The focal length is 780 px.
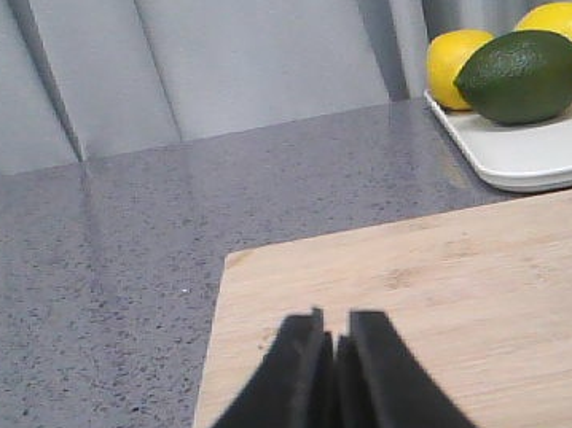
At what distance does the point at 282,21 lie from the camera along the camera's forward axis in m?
0.644

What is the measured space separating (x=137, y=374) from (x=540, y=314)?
0.162 m

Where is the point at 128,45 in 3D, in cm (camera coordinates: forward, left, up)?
(64.3, 12.7, 13.7)

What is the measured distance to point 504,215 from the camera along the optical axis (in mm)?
364

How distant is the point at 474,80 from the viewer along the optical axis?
1.653 ft

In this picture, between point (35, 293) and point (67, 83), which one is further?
point (67, 83)

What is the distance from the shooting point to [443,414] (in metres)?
0.082

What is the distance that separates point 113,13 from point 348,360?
0.578 m

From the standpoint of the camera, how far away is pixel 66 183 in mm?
623

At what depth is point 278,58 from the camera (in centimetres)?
65.5

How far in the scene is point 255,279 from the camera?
35.1 centimetres

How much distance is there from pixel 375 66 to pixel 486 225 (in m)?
0.331

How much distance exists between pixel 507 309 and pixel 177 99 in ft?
1.445

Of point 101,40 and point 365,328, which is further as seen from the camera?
point 101,40

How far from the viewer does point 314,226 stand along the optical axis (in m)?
0.438

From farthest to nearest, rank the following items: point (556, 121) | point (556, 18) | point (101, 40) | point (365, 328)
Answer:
point (101, 40) → point (556, 18) → point (556, 121) → point (365, 328)

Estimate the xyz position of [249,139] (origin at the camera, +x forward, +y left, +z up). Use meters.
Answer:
(0.640, 0.030, 0.061)

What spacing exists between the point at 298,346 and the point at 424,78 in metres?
0.595

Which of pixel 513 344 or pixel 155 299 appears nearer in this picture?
pixel 513 344

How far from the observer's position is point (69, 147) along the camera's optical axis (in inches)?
26.56

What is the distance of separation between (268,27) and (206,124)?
9.9cm

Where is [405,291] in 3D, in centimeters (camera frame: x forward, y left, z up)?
(31.3, -4.8, -3.1)

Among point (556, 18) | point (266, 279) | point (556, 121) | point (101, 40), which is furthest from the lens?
point (101, 40)
